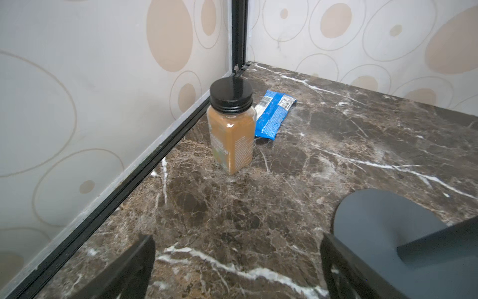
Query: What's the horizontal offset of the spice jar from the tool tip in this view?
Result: 0.5 cm left
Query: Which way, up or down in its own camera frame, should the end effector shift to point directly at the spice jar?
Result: up
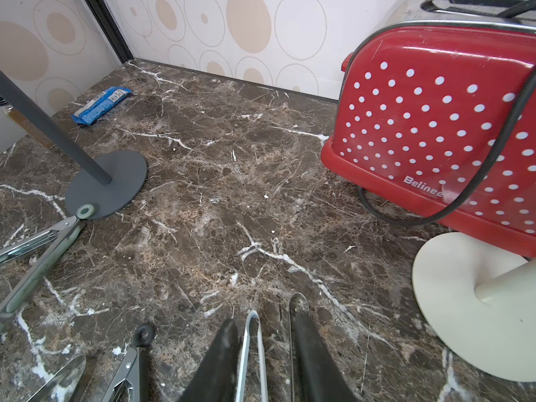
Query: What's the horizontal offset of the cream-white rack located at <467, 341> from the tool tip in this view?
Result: 20.0 cm right
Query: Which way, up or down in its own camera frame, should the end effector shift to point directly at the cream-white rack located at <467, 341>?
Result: down
